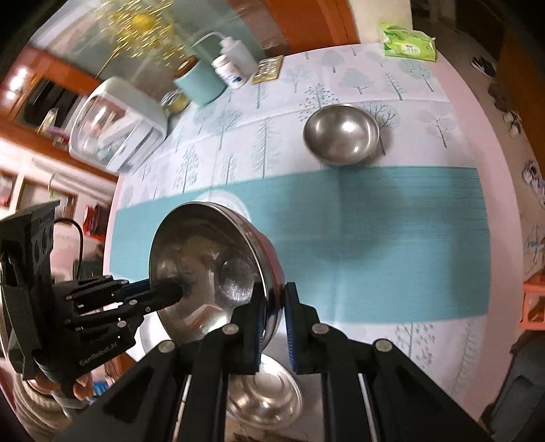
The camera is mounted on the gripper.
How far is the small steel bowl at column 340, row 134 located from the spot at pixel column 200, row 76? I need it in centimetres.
roughly 39.6 centimetres
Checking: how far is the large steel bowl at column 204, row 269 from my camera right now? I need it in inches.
roughly 6.4 inches
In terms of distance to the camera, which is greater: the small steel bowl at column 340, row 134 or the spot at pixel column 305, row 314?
the small steel bowl at column 340, row 134
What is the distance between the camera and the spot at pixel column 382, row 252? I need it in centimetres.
roughly 25.7 centimetres
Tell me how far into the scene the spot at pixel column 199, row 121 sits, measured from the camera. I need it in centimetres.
roughly 47.7 centimetres
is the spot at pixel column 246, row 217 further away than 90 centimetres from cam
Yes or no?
no
